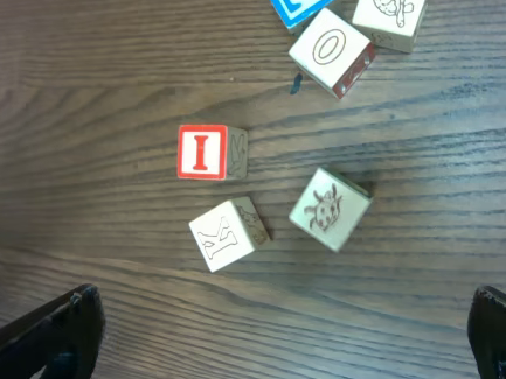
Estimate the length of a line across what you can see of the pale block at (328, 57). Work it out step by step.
Actual size: about 3.0 cm
Edges: (313, 77), (352, 28)
Apparent size = sqrt((352 - 313)^2 + (77 - 28)^2) = 63 px
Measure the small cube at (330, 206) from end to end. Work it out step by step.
Actual size: about 3.2 cm
Edges: (312, 235), (348, 180)
Apparent size = sqrt((348 - 312)^2 + (235 - 180)^2) = 66 px
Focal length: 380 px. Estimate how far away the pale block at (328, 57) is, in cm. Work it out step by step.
Depth = focal length * actual size / apparent size = 380 * 3.0 / 63 = 18.1 cm
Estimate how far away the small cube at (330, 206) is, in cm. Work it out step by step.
Depth = focal length * actual size / apparent size = 380 * 3.2 / 66 = 18.4 cm
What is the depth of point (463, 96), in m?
0.197
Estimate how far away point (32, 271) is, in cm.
28.1
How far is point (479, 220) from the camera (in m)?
0.194
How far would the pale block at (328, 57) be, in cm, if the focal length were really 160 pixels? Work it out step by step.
Depth = focal length * actual size / apparent size = 160 * 3.0 / 63 = 7.6 cm
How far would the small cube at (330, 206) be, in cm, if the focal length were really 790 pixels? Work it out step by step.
Depth = focal length * actual size / apparent size = 790 * 3.2 / 66 = 38.3 cm
